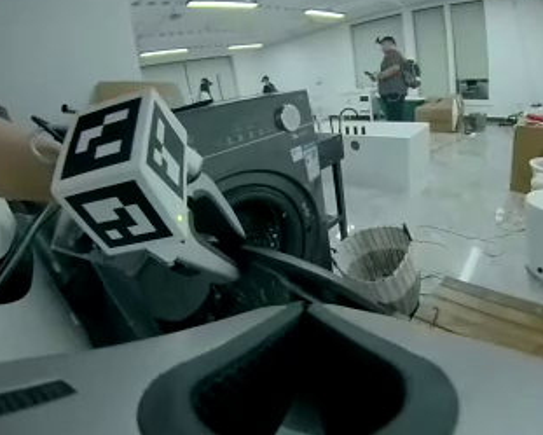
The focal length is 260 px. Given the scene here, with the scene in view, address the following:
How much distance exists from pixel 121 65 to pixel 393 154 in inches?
103.37

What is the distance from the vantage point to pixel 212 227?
310 mm

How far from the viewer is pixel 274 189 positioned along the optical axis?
705mm

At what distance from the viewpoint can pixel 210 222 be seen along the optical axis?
30.5 cm

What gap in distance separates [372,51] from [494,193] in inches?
171.05

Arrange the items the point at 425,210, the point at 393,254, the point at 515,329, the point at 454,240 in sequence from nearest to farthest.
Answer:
1. the point at 515,329
2. the point at 393,254
3. the point at 454,240
4. the point at 425,210

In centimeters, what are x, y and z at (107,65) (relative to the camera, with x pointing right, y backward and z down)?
(-125.4, -160.4, -106.8)

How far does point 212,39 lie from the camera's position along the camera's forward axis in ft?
15.70

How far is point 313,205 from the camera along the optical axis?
2.691 ft

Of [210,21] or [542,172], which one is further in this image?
[210,21]

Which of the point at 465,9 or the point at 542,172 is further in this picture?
the point at 465,9

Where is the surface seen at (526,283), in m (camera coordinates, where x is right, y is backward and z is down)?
(1.579, -1.236, 0.496)

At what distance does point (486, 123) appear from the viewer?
4.51 metres

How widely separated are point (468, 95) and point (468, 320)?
6035 millimetres

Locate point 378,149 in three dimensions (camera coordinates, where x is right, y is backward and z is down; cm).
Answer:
(114.5, -261.2, -71.5)

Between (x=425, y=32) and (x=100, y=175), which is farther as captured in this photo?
(x=425, y=32)

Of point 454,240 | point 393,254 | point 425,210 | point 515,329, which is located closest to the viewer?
point 515,329

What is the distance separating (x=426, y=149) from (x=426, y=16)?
4309 millimetres

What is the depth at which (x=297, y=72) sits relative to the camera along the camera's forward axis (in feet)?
16.89

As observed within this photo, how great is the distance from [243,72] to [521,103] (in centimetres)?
630.9

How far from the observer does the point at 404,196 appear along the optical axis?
2590 millimetres

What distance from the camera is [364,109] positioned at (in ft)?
16.89

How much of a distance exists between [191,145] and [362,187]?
2.77 meters
